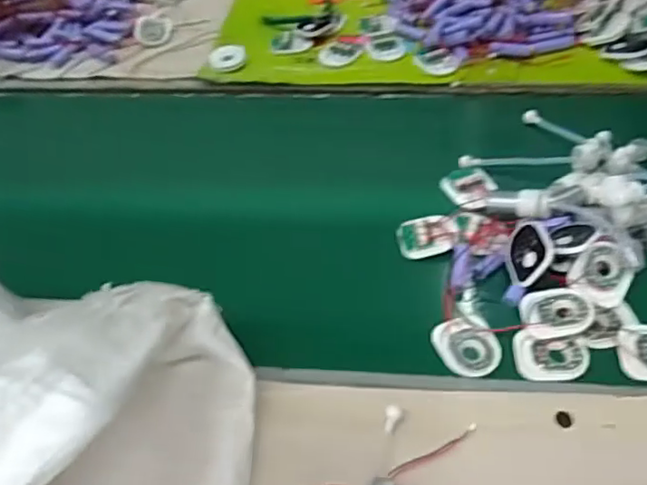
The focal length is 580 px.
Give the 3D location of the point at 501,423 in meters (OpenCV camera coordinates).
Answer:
(0.137, 0.140, 0.438)

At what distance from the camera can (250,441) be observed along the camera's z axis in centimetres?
44.1

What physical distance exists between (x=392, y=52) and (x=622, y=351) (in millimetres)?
504

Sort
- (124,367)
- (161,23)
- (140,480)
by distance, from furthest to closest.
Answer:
(161,23) → (140,480) → (124,367)

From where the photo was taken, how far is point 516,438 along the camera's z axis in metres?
0.429

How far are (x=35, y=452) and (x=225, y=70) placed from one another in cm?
61.9

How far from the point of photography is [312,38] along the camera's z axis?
0.842m

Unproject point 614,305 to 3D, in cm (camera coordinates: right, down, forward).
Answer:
(26.0, 5.7, 50.7)

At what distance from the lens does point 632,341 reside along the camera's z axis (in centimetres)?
47.7

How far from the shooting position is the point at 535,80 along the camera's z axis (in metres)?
0.737

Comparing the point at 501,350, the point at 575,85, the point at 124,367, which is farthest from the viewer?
the point at 575,85

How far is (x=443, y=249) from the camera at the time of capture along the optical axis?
566mm

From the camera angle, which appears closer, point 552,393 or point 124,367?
point 124,367

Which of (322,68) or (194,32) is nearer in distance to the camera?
(322,68)

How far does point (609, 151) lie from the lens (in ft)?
1.975

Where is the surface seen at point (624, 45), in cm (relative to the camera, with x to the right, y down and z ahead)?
(39.5, -25.7, 75.5)

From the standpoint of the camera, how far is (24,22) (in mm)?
903

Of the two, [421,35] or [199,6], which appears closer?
[421,35]

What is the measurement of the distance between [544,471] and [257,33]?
0.699 meters

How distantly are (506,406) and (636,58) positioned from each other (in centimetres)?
52.5

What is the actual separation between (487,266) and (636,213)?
0.495 ft

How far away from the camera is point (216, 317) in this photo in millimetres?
478

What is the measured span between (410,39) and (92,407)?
0.667 m
